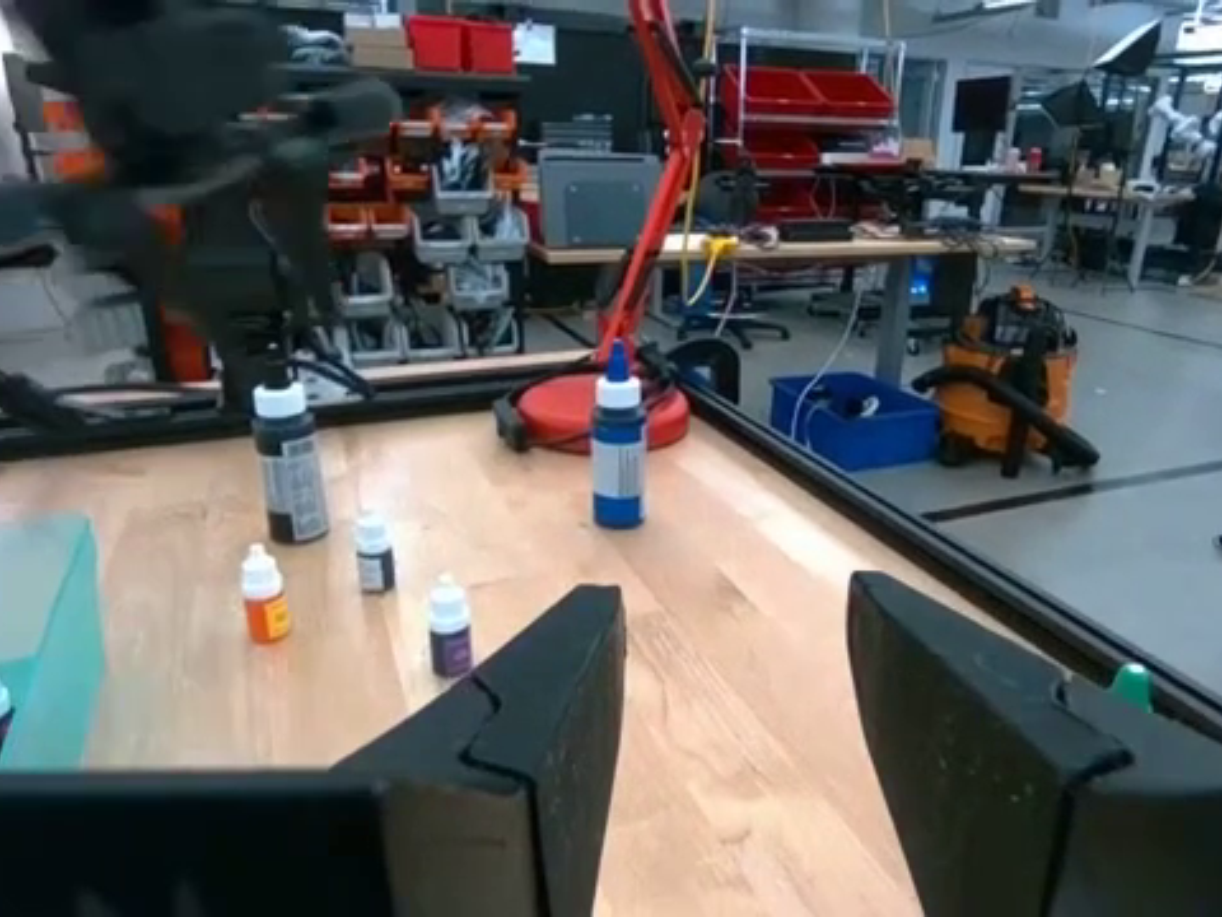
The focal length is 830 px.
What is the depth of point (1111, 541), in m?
2.500
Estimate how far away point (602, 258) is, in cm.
236.3
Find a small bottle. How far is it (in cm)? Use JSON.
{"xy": [260, 574], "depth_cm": 40.0}
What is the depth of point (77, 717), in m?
0.339
